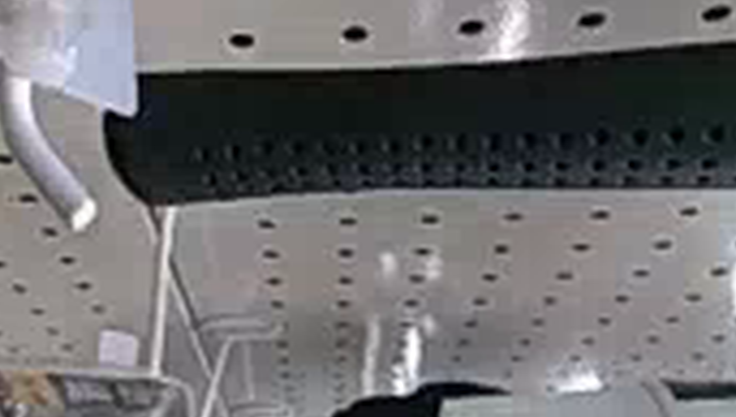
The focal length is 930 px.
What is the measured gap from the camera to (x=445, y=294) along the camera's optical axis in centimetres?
42.3

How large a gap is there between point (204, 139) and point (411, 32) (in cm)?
12.4

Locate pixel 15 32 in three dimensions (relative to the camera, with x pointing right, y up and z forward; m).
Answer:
(-0.040, 0.020, 0.100)

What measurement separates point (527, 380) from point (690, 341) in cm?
8.8

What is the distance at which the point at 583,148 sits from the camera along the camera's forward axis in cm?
13.3

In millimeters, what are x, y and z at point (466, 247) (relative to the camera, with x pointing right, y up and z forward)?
(35, -14, 376)

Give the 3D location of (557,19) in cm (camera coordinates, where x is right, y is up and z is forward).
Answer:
(4.6, 4.8, 24.7)

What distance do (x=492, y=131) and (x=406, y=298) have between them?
0.30 meters

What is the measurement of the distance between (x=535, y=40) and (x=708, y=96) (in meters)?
0.13

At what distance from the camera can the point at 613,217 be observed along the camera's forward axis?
35.8 cm

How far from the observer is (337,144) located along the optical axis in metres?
0.13

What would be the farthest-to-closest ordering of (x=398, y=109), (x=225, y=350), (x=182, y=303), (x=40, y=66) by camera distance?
(x=225, y=350) → (x=182, y=303) → (x=398, y=109) → (x=40, y=66)

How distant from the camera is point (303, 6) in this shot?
232 millimetres

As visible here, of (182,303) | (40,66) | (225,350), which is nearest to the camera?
(40,66)

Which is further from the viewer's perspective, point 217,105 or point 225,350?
point 225,350

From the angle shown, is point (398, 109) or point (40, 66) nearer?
point (40, 66)

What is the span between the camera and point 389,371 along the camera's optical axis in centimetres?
52.7

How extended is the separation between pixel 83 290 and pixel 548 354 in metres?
0.24

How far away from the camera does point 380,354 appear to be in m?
0.49

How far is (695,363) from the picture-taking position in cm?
52.7

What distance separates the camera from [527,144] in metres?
0.13

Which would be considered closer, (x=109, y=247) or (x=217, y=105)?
(x=217, y=105)

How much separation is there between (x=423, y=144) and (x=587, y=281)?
0.29 m
